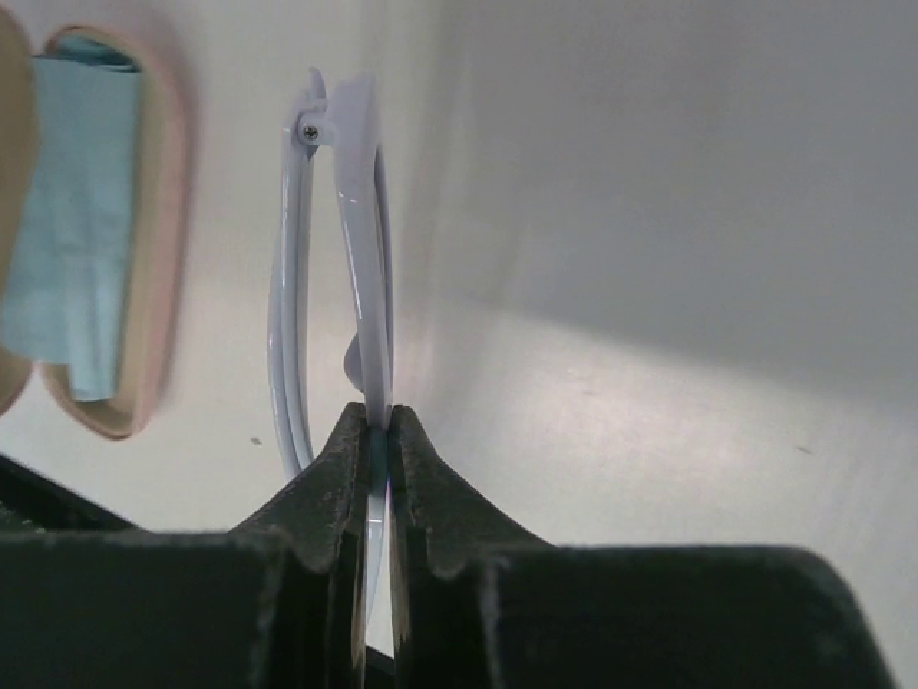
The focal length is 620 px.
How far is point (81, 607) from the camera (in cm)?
3.1
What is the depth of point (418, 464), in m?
0.103
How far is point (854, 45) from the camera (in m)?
0.121
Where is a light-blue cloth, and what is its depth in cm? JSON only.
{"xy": [63, 294], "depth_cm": 24.3}
